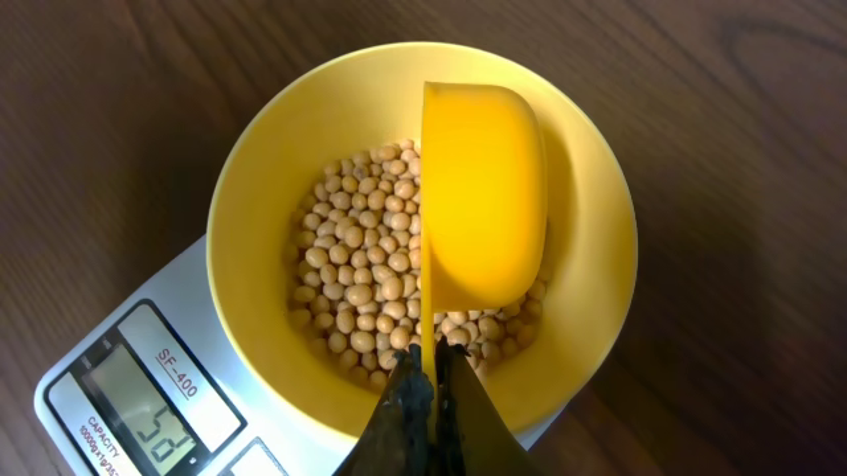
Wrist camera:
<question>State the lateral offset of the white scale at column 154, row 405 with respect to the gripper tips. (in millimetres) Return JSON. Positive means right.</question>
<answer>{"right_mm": -103}</answer>
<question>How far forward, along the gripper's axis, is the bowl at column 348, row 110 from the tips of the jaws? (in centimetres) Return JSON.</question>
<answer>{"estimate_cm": 8.1}</answer>
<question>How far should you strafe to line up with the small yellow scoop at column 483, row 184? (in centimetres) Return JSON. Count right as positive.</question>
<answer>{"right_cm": 1.4}</answer>
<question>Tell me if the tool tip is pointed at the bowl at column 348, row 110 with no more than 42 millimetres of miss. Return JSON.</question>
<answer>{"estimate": false}</answer>
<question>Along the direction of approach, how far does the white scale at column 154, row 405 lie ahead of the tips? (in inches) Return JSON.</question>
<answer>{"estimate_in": 2.0}</answer>
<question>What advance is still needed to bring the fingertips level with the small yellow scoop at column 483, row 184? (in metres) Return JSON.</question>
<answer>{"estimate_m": 0.016}</answer>
